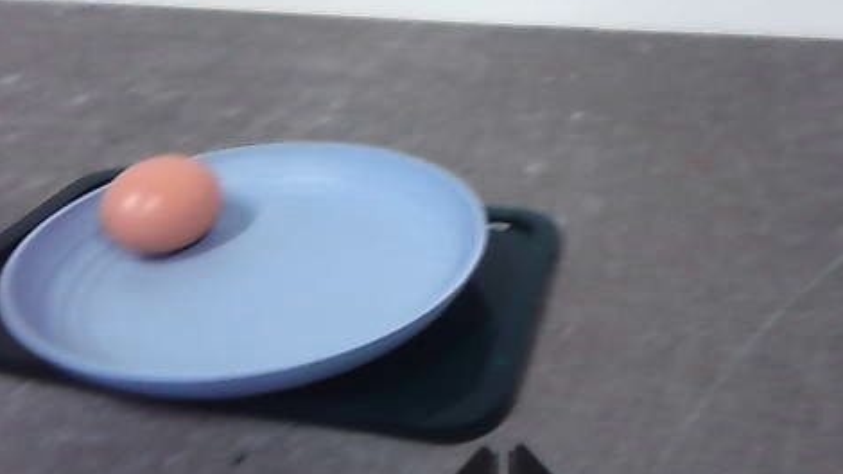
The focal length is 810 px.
the egg near (x=158, y=207) real width = 5cm
true distance the plate near (x=338, y=246) to the egg near (x=158, y=207) = 8cm
the egg near (x=158, y=207) observed depth = 37cm
